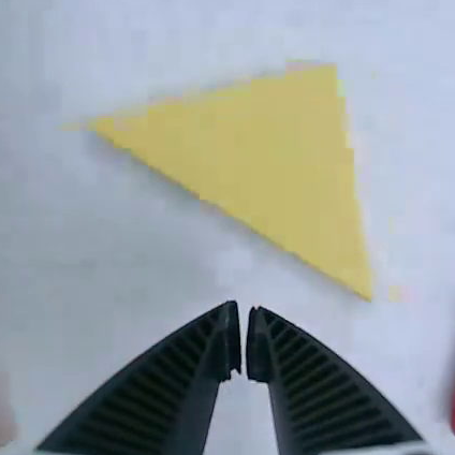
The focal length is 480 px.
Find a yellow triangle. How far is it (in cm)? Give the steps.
Position in the image: (272, 177)
Edges: (226, 215), (317, 66)
Apparent span = sqrt((317 - 226)**2 + (215 - 66)**2) = 175 px
Physical span ~ 4.9 cm
Depth = focal length * physical span / apparent span = 480 * 4.9 / 175 = 13.4 cm
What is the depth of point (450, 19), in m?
0.131
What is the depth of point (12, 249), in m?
0.147
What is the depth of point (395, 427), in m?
0.087
